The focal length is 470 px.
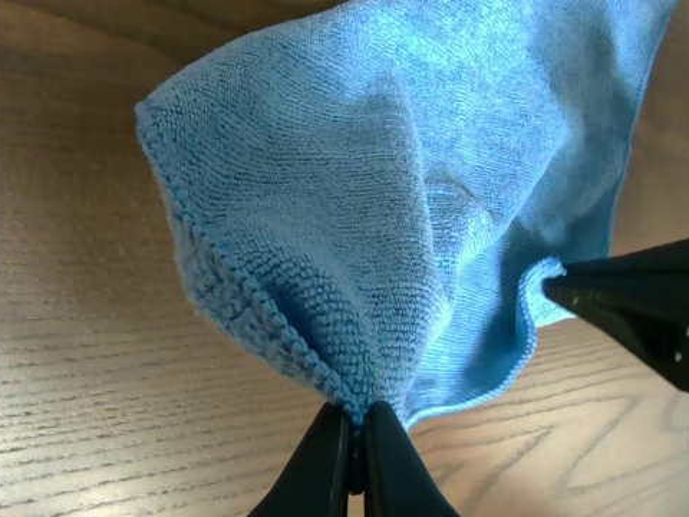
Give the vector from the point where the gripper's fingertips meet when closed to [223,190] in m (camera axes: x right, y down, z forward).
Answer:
(-0.040, -0.056, 0.058)

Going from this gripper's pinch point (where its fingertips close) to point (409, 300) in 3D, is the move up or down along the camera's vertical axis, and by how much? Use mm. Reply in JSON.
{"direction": "up", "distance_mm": 22}

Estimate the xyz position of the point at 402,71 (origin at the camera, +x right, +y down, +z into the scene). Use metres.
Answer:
(0.025, -0.081, 0.202)

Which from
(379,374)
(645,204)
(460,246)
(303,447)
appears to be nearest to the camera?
(303,447)

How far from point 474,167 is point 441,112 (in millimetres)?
31

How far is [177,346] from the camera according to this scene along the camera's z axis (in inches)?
6.82

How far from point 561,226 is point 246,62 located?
0.641 feet

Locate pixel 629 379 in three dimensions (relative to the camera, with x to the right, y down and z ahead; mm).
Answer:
(218, 93, 350)

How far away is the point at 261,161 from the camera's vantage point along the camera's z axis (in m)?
0.163

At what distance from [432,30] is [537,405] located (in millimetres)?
229

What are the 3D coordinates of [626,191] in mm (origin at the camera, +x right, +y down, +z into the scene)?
(197, -46, 319)

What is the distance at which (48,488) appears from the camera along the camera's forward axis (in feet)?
0.512

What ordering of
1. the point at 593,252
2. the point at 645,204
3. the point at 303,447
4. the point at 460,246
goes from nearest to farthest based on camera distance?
the point at 303,447 < the point at 460,246 < the point at 593,252 < the point at 645,204

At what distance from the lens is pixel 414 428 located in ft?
0.784

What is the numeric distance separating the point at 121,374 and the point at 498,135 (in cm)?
20.0

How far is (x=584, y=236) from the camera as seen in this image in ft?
0.898

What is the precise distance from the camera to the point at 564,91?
0.859 feet

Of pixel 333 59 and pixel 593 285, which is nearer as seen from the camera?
pixel 333 59

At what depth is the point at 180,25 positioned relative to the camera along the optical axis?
0.162 metres

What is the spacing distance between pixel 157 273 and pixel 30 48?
0.079 metres

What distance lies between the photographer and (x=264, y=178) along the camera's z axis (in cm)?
16.1

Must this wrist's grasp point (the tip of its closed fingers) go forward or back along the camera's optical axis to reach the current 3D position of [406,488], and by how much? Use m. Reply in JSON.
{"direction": "back", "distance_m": 0.035}

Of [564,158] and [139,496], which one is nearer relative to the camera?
[139,496]

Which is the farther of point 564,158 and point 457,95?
point 564,158

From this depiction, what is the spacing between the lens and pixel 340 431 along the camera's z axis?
7.8cm

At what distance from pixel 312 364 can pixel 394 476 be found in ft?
0.120

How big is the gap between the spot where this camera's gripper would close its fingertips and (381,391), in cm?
1.1
